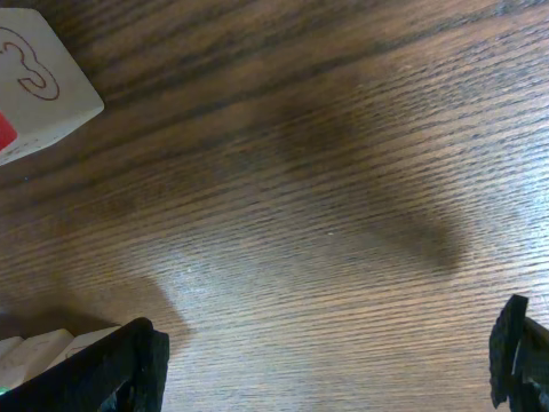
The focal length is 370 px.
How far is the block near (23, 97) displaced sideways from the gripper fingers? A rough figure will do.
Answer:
Left: 7 cm.
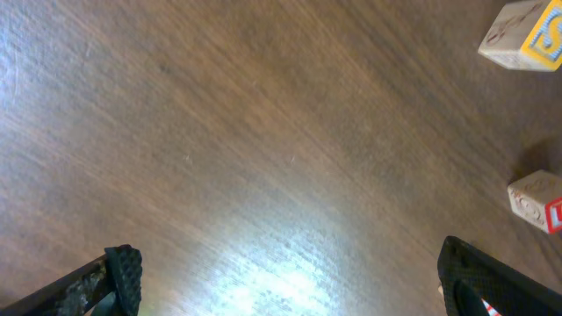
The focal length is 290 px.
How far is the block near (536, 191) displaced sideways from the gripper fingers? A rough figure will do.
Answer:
Right: 19 cm.
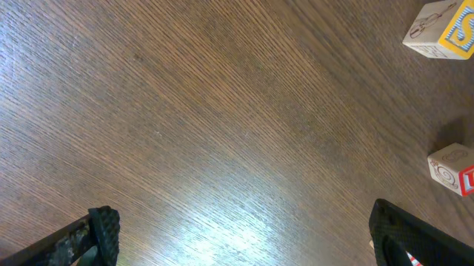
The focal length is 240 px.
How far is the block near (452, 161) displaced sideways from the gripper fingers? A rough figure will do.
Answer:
Right: 19 cm.
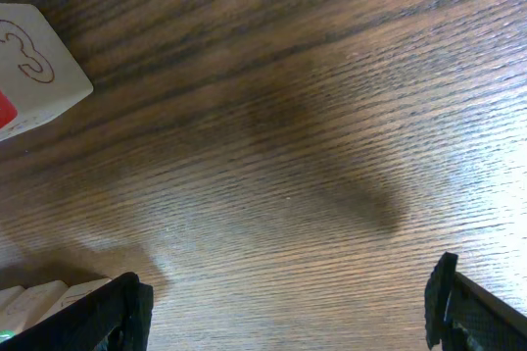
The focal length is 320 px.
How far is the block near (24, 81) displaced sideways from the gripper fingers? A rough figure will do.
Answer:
Left: 7 cm.
